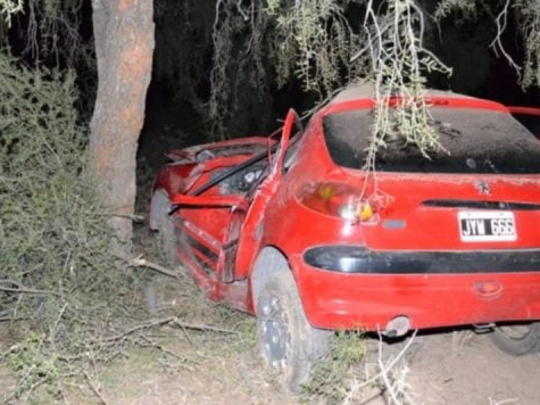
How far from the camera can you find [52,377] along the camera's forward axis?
378 cm

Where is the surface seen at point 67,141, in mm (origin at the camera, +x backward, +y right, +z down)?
(-5147, -1582, -475)

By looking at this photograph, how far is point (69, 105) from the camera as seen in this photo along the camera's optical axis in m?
5.23

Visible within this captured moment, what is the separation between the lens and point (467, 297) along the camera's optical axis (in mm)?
3831

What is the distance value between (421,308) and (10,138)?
128 inches

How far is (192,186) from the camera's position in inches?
235

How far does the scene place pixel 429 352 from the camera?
476 cm

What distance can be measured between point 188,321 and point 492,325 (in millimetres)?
2034

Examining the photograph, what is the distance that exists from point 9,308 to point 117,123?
1.96 metres

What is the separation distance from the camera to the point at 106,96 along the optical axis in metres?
5.76

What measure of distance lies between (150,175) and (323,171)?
26.9ft

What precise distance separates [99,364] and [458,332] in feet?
8.15

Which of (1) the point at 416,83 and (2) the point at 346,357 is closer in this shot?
(1) the point at 416,83

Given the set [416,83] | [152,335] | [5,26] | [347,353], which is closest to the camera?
[416,83]

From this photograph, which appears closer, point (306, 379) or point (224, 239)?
point (306, 379)

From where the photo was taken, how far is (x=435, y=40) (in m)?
11.1

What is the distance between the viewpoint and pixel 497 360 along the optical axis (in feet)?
15.3

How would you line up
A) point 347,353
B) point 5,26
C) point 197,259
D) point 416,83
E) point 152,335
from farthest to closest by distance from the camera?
1. point 5,26
2. point 197,259
3. point 152,335
4. point 347,353
5. point 416,83

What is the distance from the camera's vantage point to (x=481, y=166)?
13.3 feet

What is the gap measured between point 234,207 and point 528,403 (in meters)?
2.33

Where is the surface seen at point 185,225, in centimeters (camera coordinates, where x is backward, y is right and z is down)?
(-605, -77, 21)

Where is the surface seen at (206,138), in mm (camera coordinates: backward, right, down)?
(-17855, -1719, -1733)

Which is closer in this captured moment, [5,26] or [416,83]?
[416,83]
